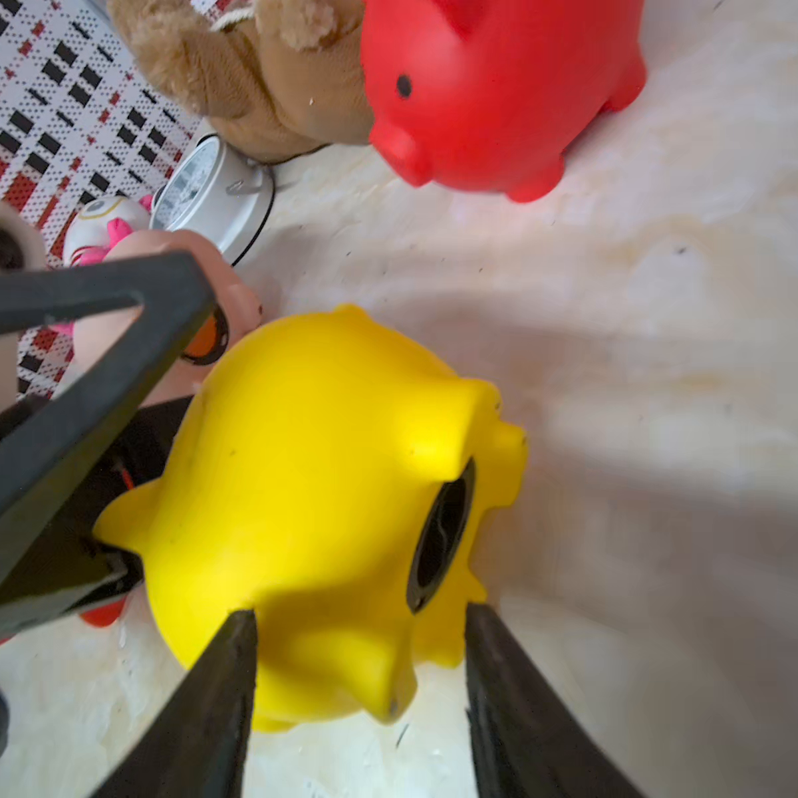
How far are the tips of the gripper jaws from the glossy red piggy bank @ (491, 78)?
18 cm
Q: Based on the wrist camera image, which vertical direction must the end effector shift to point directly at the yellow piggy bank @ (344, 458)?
Up
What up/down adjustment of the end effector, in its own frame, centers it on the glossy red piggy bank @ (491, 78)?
Up: 11 cm
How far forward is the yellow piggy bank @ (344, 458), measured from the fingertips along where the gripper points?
2 cm
